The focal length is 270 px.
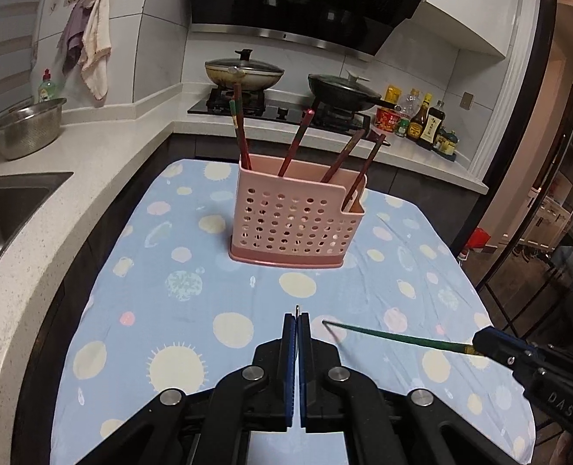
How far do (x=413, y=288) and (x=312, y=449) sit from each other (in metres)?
0.319

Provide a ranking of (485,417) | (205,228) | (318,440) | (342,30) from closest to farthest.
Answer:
(318,440), (485,417), (205,228), (342,30)

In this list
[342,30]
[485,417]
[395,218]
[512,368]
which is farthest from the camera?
[342,30]

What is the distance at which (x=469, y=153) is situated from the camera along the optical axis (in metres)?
1.081

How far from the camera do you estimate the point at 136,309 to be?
0.280m

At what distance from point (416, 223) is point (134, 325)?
24.93 inches

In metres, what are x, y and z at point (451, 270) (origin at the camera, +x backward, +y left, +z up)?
(-0.493, -0.354, -0.077)

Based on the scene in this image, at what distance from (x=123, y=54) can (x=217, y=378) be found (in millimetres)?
873

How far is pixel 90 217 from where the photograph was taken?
33.6 centimetres

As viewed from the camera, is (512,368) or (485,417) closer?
(512,368)

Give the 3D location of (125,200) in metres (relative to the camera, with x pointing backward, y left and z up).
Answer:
(-0.471, 0.327, 0.070)

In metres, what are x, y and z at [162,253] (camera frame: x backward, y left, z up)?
(-0.363, 0.184, -0.029)

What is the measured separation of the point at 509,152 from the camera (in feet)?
2.913

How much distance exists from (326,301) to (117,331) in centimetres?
27.9

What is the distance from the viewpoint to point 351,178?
1.289 feet

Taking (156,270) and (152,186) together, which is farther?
(152,186)

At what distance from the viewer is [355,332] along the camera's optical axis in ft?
1.079

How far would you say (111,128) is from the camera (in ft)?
2.001

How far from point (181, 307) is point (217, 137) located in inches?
24.48

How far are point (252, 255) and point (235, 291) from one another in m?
0.067

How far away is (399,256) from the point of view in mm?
485

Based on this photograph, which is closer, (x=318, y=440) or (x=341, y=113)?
(x=318, y=440)

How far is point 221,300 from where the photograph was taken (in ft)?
1.072
